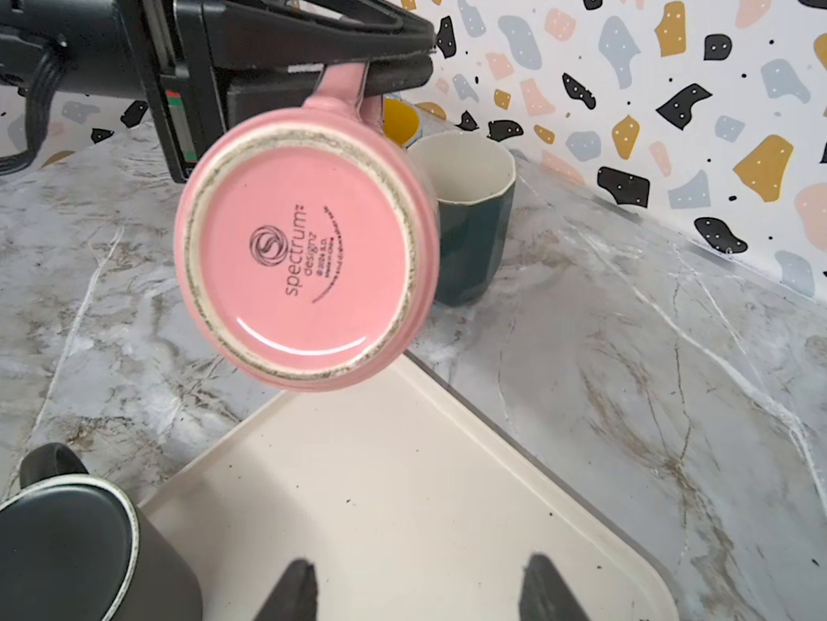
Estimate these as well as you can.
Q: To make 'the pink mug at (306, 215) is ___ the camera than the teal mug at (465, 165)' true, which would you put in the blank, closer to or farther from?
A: closer to
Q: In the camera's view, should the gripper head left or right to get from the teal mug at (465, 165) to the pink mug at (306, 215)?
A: left
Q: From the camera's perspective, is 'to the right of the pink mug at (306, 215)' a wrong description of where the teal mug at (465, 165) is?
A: no
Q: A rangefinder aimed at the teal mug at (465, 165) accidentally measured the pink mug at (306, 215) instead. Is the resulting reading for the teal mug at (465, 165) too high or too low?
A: too low
